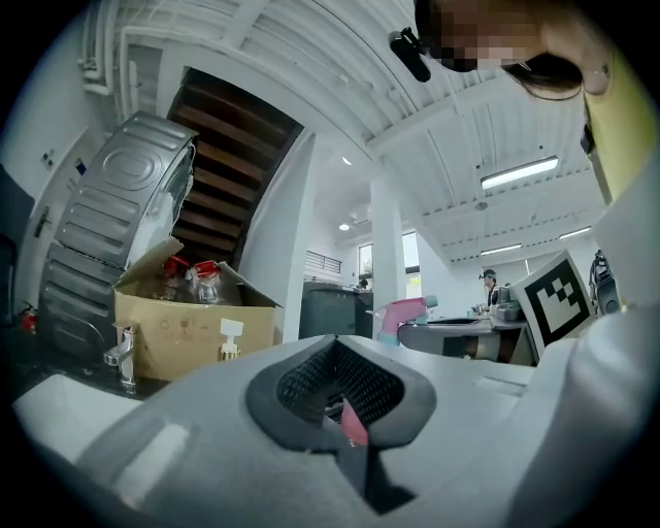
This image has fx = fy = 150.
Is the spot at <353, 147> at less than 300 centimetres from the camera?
yes
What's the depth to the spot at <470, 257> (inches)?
~176.6 inches
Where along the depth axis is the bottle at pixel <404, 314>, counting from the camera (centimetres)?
~17.4 centimetres
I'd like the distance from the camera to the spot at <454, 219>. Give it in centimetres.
~237.0 centimetres
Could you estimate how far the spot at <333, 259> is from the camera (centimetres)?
~807.2 centimetres
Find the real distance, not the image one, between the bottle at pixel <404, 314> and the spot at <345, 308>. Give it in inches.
~44.1 inches
